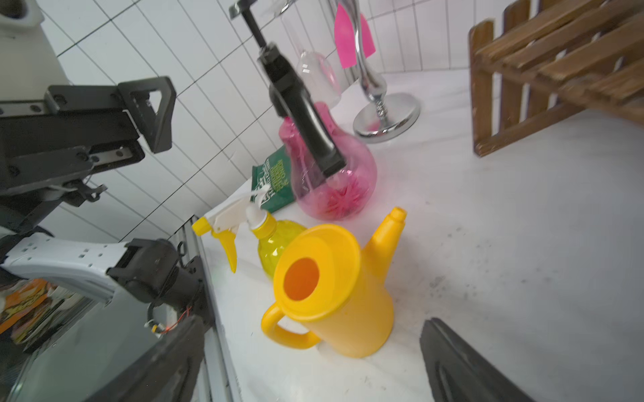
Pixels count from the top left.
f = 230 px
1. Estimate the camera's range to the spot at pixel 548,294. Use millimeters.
218
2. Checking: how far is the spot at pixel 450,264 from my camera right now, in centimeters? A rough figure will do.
28
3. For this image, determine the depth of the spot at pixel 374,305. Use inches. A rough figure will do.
9
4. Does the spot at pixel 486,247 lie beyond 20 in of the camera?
No.
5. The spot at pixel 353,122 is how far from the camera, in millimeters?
622
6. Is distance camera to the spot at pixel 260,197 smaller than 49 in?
Yes.
